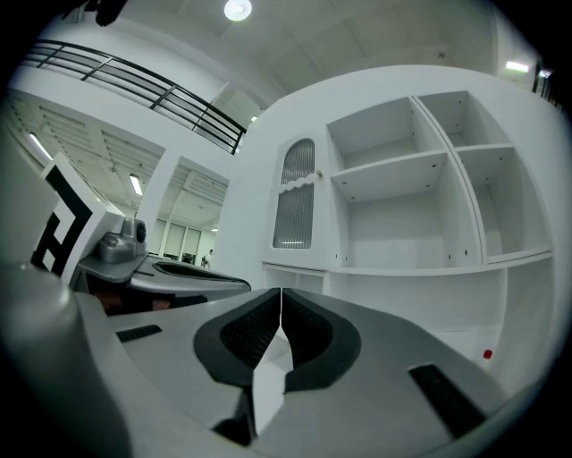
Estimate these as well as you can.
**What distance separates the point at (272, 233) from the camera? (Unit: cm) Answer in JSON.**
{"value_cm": 55.5}

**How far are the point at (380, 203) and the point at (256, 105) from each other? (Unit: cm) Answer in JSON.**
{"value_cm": 369.9}

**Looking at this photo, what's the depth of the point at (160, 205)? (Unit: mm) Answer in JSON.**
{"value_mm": 1226}

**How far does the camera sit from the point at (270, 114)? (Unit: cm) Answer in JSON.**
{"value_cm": 178.5}

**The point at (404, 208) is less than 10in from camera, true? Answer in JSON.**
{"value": false}

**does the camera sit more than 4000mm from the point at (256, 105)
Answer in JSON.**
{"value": false}

